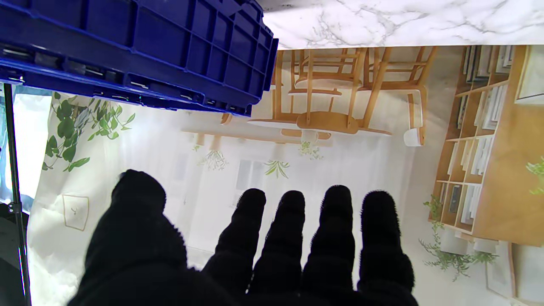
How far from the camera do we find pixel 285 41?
1.343 feet

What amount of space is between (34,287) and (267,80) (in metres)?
1.21

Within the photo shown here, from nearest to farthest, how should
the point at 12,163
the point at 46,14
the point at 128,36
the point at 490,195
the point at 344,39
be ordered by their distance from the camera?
the point at 46,14 < the point at 128,36 < the point at 344,39 < the point at 490,195 < the point at 12,163

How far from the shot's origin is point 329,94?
2.225 feet

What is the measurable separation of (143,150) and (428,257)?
3.029 feet

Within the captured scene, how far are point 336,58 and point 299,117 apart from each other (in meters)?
0.19

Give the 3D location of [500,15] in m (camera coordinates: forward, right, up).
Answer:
(0.255, 0.263, 0.165)

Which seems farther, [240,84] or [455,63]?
[455,63]

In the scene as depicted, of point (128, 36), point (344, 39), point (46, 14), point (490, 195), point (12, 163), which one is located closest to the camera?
point (46, 14)

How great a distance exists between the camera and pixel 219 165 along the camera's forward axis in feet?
2.42

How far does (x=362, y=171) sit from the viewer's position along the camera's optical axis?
649mm

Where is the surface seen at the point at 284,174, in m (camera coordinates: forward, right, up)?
(0.684, 0.053, -0.035)

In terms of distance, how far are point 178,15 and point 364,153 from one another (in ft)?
1.95

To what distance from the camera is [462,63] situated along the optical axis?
0.58 m

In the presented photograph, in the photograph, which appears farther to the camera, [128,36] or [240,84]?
[240,84]

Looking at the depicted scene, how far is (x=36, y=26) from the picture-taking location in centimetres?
11.5

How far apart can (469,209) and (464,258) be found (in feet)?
0.42

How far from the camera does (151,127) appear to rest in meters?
0.79

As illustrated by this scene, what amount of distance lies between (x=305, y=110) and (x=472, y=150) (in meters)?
0.44

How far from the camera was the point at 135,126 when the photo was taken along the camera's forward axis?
2.553 feet

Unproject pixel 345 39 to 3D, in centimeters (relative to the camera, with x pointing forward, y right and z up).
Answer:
(37.3, 12.7, 19.8)

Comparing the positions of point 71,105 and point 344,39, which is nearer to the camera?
point 344,39

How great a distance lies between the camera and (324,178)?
0.66m
